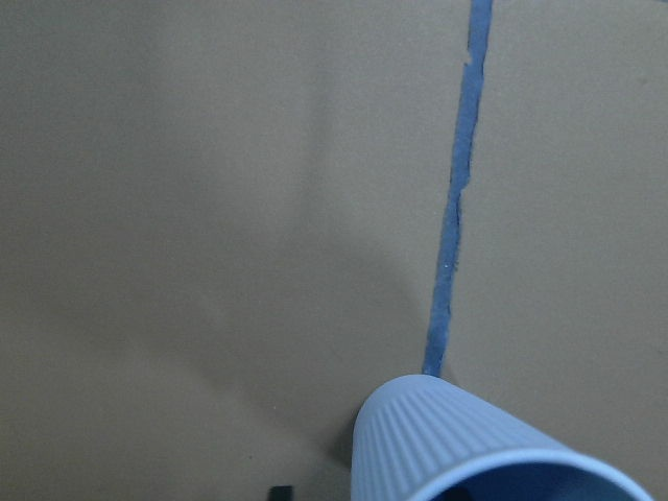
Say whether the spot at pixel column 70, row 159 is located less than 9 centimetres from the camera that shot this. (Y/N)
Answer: N.
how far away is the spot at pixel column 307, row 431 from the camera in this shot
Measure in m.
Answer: Around 0.216 metres.
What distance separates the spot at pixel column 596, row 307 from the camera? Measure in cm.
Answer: Around 22.5 centimetres.
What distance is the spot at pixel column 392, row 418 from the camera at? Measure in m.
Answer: Around 0.198 metres.
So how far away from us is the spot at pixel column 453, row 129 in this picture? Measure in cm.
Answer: Around 21.6 centimetres.
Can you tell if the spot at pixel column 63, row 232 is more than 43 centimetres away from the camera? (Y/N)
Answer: N.
